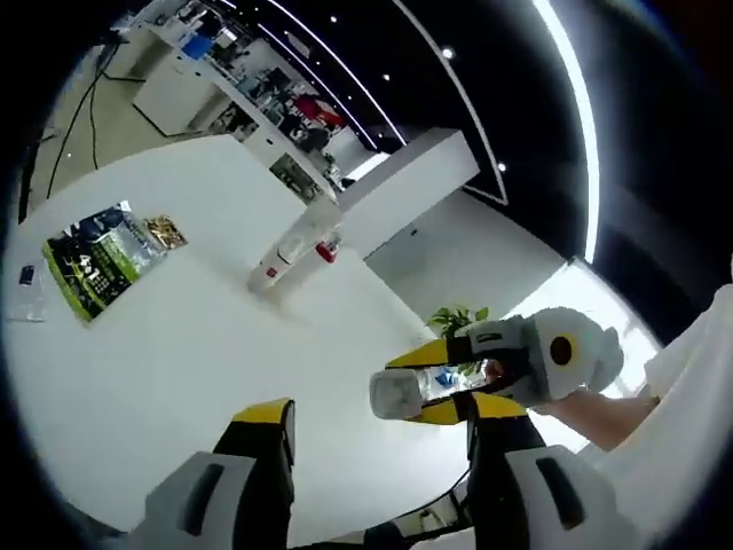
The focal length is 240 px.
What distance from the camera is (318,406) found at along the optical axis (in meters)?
0.310

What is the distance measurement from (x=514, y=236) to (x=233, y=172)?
10.638 feet

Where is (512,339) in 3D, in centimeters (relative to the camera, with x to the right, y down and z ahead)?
(11.9, 4.4, 18.7)

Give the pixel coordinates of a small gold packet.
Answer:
(163, 233)

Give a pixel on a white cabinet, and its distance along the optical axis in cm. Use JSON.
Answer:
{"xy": [406, 178], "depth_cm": 265.2}

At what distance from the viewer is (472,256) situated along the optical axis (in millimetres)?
3037

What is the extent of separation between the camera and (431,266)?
129.28 inches

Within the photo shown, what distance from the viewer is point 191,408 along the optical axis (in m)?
0.151

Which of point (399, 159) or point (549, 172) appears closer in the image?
point (549, 172)

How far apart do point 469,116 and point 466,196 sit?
1575mm

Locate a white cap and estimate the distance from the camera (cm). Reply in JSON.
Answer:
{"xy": [403, 393], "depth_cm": 15.7}

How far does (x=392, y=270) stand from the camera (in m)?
3.601

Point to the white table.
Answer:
(173,367)

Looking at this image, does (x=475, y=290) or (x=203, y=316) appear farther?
(x=475, y=290)

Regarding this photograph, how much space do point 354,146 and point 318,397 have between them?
5922mm

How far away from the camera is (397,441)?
0.403m

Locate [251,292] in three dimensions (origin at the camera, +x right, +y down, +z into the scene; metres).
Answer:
(-0.200, 0.004, 0.346)

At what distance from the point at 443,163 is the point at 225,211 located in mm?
2887

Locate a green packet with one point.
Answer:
(97, 258)

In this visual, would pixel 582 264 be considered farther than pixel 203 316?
Yes

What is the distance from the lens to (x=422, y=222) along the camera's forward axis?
3829 mm

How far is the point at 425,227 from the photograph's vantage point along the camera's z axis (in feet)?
12.267
